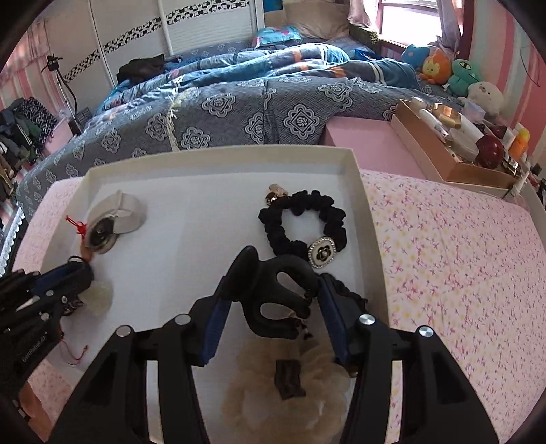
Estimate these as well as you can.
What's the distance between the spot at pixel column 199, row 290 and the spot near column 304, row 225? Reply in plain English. Around 9.7 cm, point to point.
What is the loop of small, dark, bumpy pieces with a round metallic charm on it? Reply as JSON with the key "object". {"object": "beaded bracelet"}
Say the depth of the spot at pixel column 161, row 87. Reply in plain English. I'd estimate 92.3 cm.
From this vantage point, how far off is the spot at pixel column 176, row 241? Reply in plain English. That's 16.8 cm.
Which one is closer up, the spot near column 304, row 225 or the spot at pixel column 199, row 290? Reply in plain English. It looks like the spot at pixel column 199, row 290 is nearer.
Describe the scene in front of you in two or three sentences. A white tray holding a black bracelet and other small items sits on a pale speckled surface, with your black gripper reaching over it. Behind it is a bed with dark patterned bedding, and a wooden box of assorted items stands to the right. Soft toys sit near a window in the background.
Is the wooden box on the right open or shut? Open, with items inside
